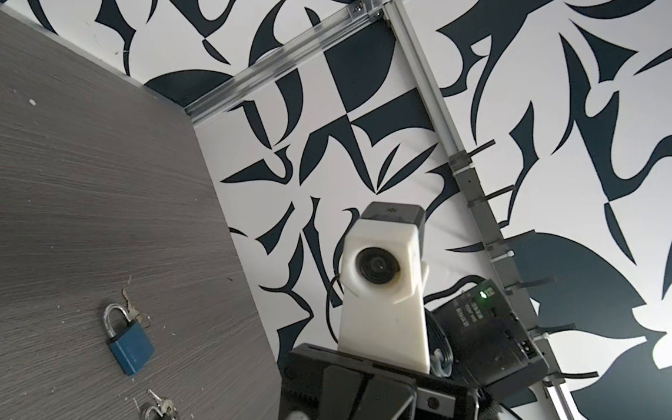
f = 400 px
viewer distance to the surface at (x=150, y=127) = 0.637 m
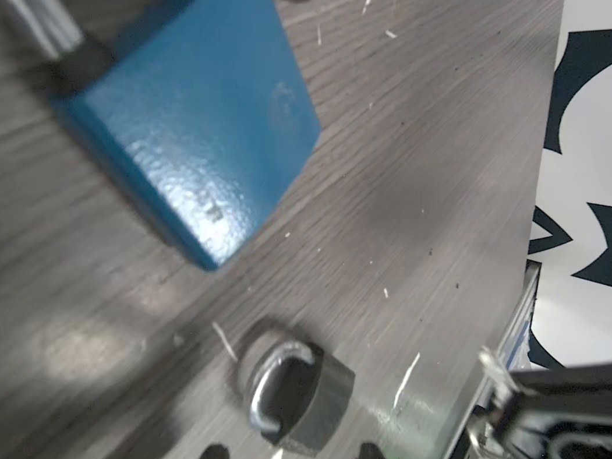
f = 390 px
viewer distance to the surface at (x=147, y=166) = 0.063 m
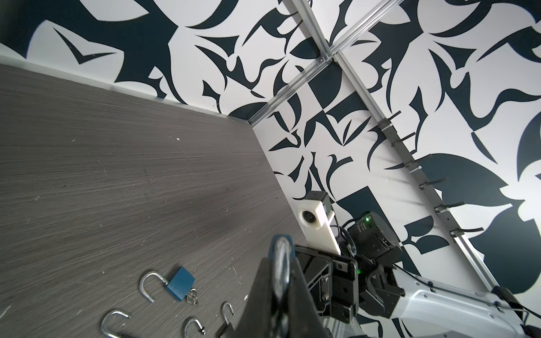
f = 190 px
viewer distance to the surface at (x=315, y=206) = 0.248 m
